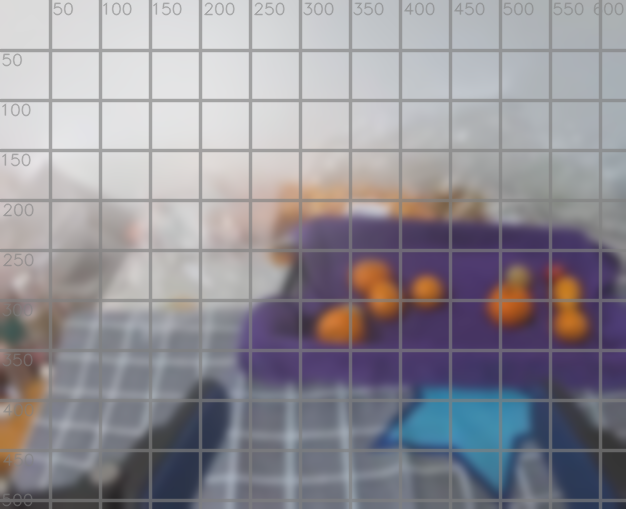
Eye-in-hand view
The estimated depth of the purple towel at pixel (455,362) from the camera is 12.3 inches.
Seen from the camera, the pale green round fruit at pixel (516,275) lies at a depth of 15.7 inches.
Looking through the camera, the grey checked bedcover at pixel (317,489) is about 10.5 inches away.
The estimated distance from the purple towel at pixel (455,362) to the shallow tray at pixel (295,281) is 7.3 inches.
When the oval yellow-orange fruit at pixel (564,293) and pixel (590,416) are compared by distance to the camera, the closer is pixel (590,416).
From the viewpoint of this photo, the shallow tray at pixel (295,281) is 17.1 inches away.
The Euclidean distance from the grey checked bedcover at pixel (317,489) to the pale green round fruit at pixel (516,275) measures 11.2 inches.
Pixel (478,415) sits 11.8 inches from the camera.
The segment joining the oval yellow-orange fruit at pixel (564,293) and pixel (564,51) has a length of 14.4 inches.
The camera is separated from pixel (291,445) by 11.9 inches.
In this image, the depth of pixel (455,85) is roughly 20.9 inches.
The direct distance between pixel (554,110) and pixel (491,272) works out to 11.5 inches.
